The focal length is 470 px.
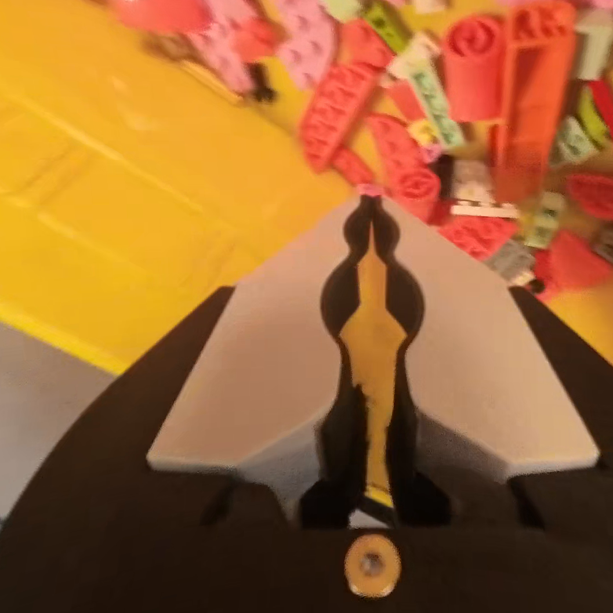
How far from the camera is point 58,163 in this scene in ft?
0.457

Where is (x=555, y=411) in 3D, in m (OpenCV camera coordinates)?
(0.038, 0.016, 0.069)

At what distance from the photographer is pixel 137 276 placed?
0.142 metres

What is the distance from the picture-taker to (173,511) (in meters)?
0.066

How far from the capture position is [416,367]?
77 millimetres

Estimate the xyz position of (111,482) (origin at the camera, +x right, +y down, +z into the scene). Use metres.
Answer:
(-0.024, 0.022, 0.070)

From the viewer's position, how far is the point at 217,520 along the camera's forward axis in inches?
2.56

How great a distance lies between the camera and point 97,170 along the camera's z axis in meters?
0.144

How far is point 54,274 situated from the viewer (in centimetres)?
13.4

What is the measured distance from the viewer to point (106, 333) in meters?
0.136

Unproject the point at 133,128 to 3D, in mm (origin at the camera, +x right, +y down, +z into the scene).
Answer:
(-53, -58, 151)

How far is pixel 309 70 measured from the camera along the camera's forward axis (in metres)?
0.145
